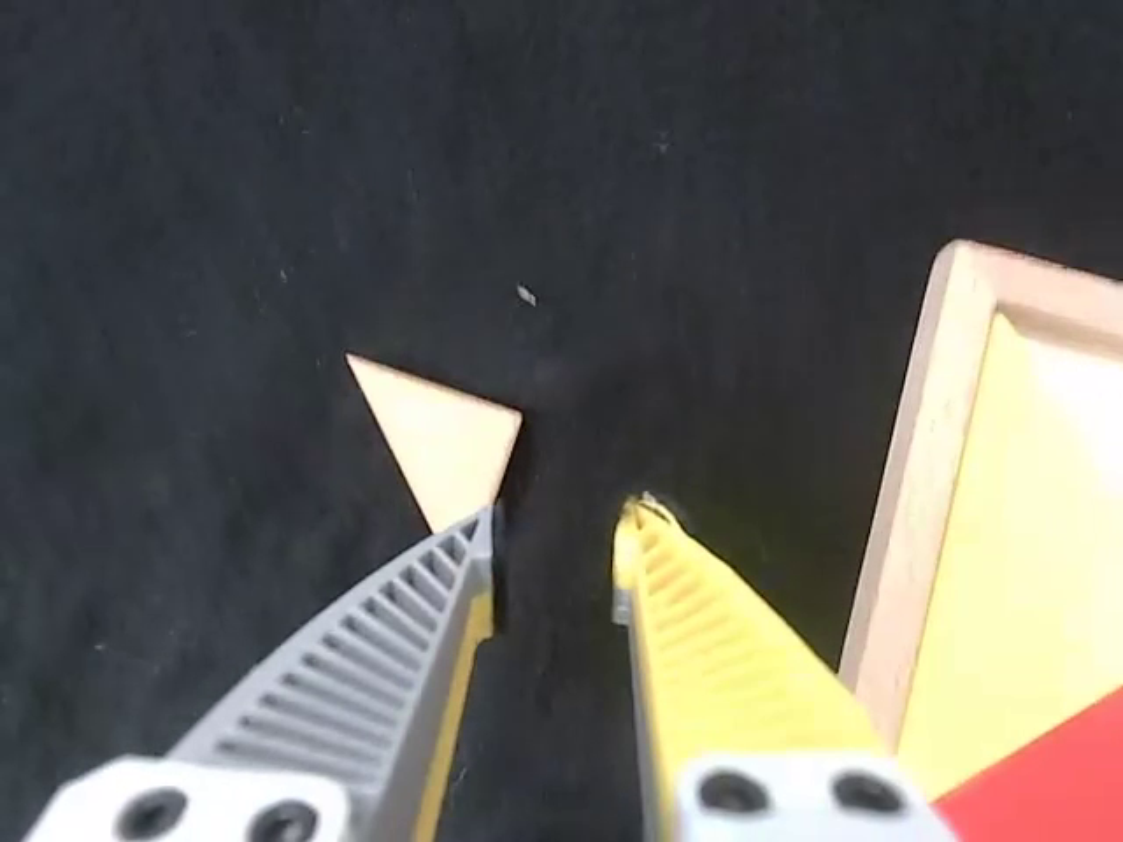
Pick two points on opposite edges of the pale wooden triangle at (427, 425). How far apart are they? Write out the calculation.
Real size ≈ 2.0 cm
Endpoints: (388, 445), (482, 398)
Size in pixels = √((482 − 388)² + (445 − 398)²) = 105 px
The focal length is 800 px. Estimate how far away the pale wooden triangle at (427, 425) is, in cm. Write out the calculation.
Distance from the camera = focal length × real size ÷ size in pixels = 800 × 2.0 ÷ 105 = 15.2 cm
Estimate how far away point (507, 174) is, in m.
0.161
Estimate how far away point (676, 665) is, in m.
0.098
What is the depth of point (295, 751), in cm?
8.1
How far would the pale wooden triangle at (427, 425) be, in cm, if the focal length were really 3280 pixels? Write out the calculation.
Distance from the camera = focal length × real size ÷ size in pixels = 3280 × 2.0 ÷ 105 = 62.5 cm
